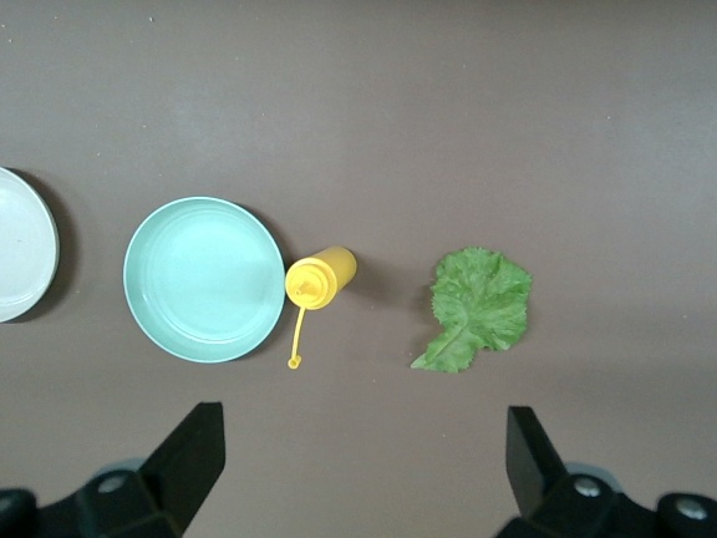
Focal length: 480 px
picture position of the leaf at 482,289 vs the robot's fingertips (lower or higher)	higher
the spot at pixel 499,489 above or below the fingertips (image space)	below
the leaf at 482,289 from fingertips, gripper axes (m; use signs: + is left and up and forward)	(-0.108, -0.041, 0.388)
